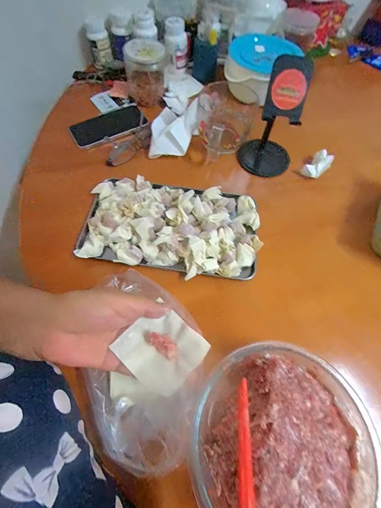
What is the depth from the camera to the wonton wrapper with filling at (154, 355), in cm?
23.9
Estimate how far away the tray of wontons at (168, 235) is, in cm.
37.1
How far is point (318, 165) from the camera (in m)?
0.415
